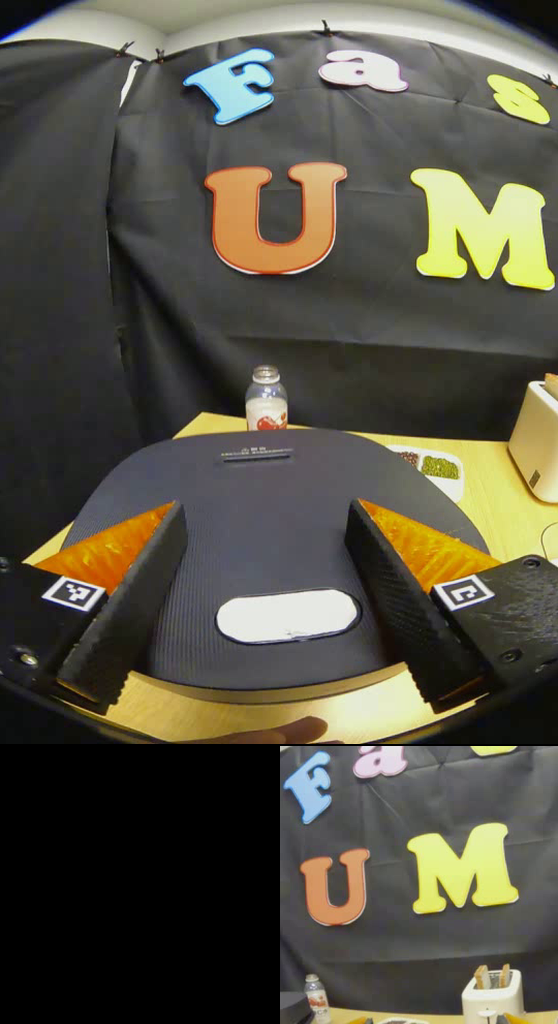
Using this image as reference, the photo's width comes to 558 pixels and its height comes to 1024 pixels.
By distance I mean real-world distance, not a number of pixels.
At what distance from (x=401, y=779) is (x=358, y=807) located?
8.05 inches

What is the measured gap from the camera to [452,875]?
97.3 cm

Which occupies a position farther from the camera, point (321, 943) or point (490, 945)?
point (321, 943)

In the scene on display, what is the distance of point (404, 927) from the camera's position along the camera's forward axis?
0.99 meters

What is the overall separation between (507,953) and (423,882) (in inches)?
14.99

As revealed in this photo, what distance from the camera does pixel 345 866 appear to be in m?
1.09

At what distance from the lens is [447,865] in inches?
38.70

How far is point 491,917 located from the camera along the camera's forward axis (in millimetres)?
902

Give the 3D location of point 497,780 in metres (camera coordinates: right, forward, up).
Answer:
(0.266, 0.957, 0.413)

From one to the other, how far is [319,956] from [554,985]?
0.84 metres

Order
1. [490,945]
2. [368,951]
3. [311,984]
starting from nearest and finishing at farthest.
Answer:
1. [311,984]
2. [490,945]
3. [368,951]

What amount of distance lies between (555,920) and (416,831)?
22.62 inches

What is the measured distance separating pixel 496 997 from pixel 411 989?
0.46 metres

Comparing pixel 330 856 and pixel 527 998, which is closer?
pixel 527 998

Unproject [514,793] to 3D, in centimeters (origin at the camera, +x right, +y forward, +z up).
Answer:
(32.0, 93.5, 35.8)

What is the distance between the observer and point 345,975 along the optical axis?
103.0 centimetres

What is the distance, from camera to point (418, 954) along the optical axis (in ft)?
3.15

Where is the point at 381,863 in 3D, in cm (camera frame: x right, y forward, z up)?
(-13.2, 105.3, 8.7)

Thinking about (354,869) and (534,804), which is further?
(354,869)

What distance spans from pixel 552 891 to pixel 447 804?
0.49 metres

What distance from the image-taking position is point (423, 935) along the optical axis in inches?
38.09

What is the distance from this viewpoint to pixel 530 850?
88.8 centimetres

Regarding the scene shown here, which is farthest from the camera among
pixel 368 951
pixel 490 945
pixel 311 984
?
pixel 368 951
